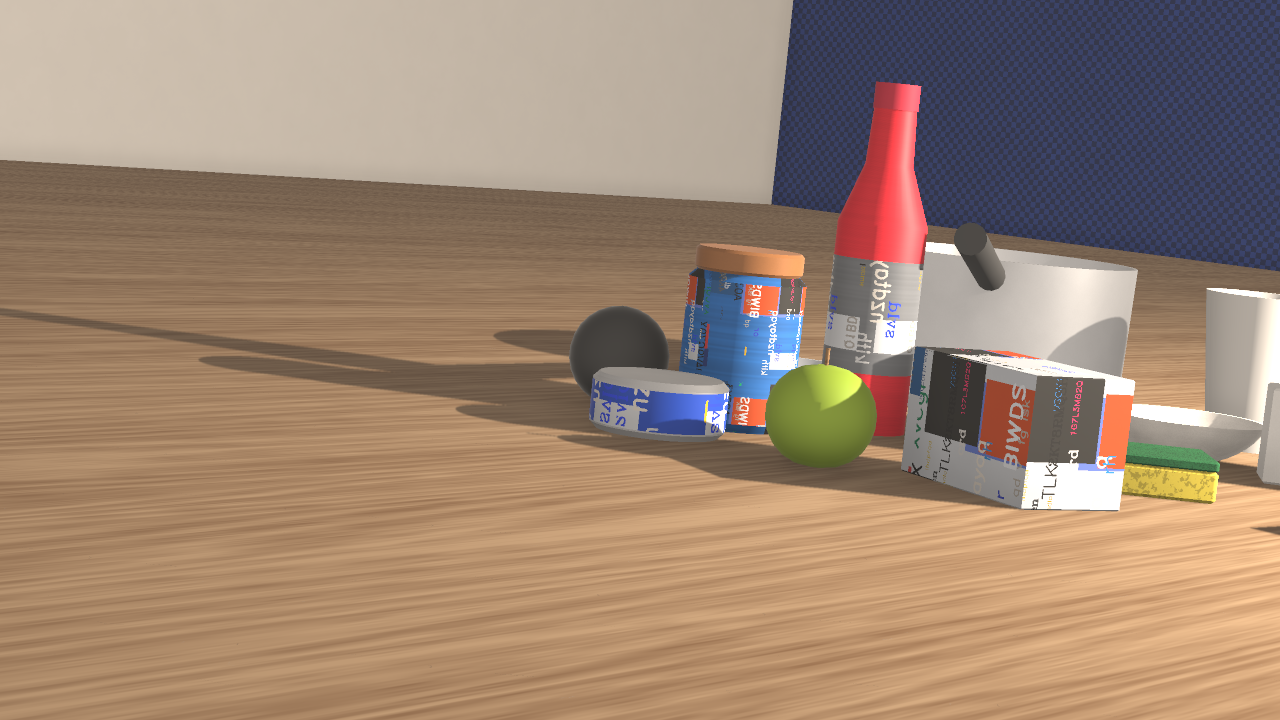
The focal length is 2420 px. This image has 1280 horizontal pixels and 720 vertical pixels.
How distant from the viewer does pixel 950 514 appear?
1297 millimetres

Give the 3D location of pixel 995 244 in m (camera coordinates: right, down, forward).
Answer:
(0.697, -0.226, 4.748)

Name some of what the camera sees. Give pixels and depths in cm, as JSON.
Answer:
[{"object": "bottle", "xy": [881, 262], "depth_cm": 158.3}, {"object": "can", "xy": [659, 404], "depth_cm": 146.2}]

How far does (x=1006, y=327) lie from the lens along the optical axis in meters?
1.75

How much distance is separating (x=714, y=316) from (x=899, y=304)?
137 mm

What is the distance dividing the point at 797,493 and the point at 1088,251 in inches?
144.07

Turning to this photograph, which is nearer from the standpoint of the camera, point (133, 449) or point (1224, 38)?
point (133, 449)

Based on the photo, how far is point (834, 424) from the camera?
139.0 centimetres

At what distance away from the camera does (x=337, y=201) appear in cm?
382.3

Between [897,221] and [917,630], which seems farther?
[897,221]

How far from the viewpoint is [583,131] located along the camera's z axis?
5.14 meters

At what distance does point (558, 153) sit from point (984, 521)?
12.649 feet

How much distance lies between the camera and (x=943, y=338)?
1770 millimetres

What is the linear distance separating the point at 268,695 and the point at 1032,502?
65.6 centimetres

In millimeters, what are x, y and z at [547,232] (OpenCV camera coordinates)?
(-136, -188, 3565)

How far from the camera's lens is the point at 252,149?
4.45 metres

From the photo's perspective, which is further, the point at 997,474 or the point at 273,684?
the point at 997,474

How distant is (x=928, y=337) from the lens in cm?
177.7
